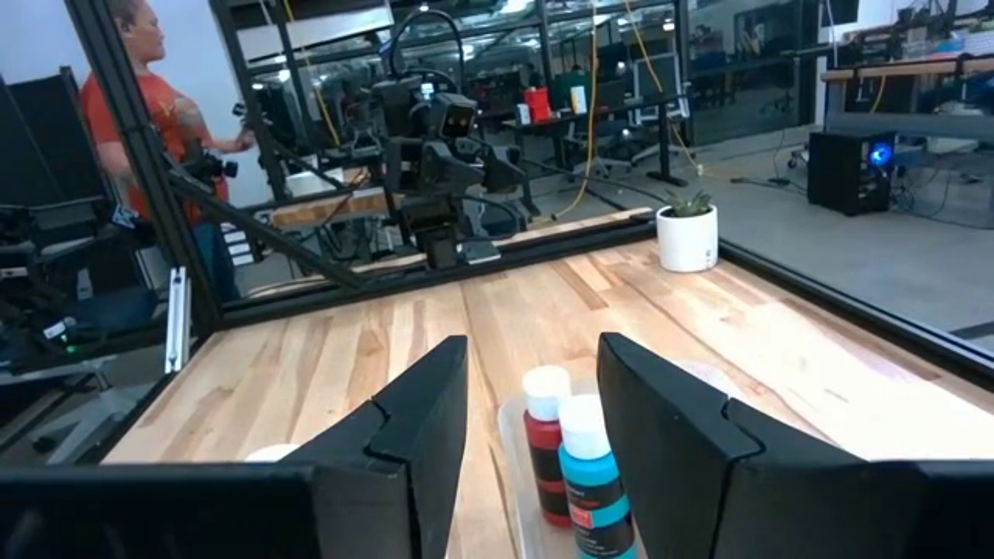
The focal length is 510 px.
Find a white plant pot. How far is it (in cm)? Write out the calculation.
Position in the image: (688, 233)
Endpoints: (659, 239), (717, 237)
Apparent span = √((717 − 659)² + (239 − 237)²) = 58 px
True span ≈ 7.2 cm
Depth = focal length × true span / apparent span = 510 × 7.2 / 58 = 63.3 cm
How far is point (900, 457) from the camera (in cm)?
33.0
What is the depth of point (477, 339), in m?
0.587
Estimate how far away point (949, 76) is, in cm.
280.8
